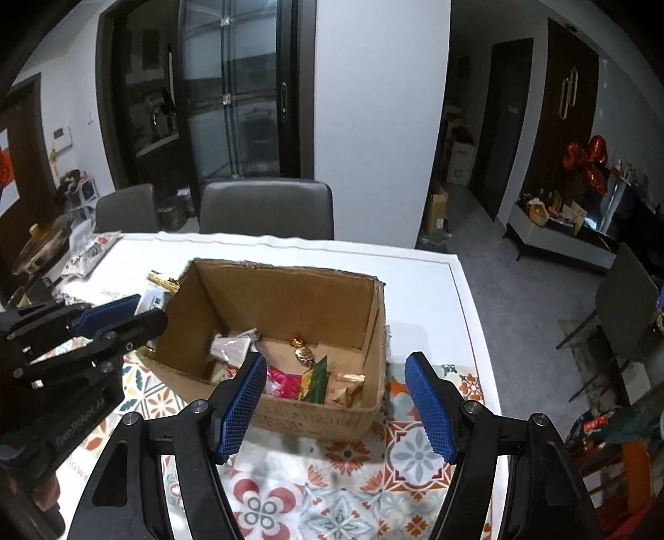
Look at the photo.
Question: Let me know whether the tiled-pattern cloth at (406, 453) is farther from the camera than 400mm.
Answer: Nope.

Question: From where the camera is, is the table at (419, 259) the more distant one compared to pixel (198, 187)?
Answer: Nope.

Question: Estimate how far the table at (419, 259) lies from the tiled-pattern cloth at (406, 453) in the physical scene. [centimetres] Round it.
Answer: Looks like 41cm.

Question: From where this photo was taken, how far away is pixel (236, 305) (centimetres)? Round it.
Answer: Looks like 34cm.

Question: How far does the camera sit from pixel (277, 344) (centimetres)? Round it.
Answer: It's 37cm away.

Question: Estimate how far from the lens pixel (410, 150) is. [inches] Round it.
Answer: 43in, roughly.

